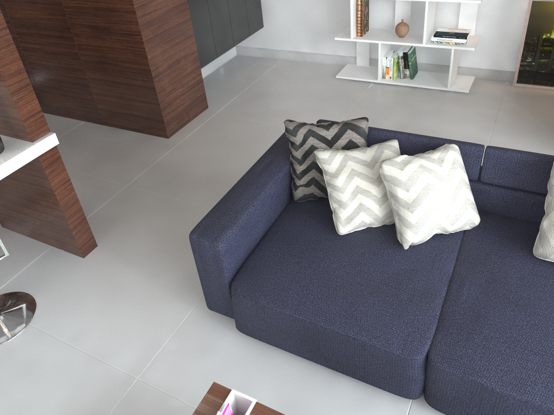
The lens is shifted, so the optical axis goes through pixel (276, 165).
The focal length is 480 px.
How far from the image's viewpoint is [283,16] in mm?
4639

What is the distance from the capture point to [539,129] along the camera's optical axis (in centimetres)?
333

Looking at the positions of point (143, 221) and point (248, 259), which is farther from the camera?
point (143, 221)

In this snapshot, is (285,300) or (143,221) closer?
(285,300)

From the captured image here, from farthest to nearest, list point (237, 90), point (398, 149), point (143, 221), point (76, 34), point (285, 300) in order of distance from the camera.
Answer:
point (237, 90), point (76, 34), point (143, 221), point (398, 149), point (285, 300)

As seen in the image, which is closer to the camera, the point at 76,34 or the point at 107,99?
the point at 76,34

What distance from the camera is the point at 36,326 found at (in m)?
2.31

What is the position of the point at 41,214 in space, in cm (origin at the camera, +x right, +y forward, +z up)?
(-130, 264, -28)

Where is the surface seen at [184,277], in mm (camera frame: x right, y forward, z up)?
(-482, 2483, -586)

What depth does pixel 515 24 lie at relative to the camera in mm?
3723

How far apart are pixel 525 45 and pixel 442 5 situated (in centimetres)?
72

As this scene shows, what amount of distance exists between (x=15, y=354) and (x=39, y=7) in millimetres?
2587

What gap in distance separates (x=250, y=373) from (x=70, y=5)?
2.85m

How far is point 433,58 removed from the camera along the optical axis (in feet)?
13.7

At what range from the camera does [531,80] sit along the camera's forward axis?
383 cm

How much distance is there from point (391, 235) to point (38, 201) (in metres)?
1.85

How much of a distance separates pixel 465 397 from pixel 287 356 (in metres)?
0.72

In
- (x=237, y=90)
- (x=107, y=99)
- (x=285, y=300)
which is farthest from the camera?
(x=237, y=90)

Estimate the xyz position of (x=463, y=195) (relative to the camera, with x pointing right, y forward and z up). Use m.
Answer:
(0.81, 2.08, -0.14)

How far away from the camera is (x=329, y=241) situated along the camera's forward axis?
2.13 metres

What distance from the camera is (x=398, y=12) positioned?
4065 millimetres

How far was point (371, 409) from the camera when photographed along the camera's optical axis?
1.81m

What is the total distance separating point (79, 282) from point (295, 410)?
1345 millimetres
